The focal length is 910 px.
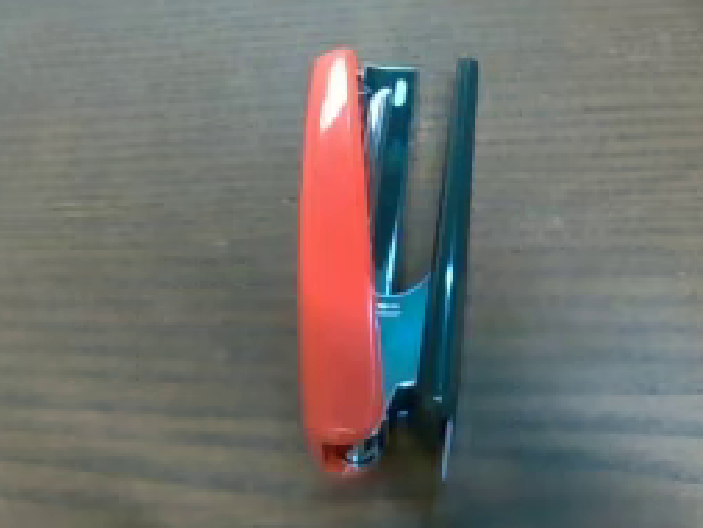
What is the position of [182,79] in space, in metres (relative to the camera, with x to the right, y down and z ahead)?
(-0.046, -0.049, 0.245)

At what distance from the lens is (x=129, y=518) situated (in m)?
0.179

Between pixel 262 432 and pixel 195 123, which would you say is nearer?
pixel 262 432

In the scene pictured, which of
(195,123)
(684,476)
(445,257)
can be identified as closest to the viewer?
(684,476)

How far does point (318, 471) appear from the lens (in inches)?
7.20

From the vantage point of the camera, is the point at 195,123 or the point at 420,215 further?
the point at 195,123

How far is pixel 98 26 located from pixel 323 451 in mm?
151

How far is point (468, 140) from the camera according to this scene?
22.1cm

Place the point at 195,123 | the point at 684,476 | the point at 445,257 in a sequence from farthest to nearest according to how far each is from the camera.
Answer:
the point at 195,123 → the point at 445,257 → the point at 684,476

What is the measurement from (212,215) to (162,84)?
1.85 inches

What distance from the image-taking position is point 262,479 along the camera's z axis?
0.182 metres

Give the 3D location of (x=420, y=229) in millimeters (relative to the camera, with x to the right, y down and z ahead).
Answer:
(15, -8, 213)

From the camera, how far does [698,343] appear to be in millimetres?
194

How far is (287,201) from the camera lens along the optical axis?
0.221m

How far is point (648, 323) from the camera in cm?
19.7

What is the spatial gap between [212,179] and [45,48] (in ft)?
0.238

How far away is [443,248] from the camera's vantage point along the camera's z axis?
0.661 ft

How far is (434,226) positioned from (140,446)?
84 millimetres

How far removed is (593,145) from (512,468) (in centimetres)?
8.4

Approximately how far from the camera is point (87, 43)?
25.6 cm

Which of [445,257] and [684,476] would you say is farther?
[445,257]

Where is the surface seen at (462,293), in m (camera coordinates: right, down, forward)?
(0.023, 0.007, 0.199)

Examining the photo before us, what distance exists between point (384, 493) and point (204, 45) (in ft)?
0.448
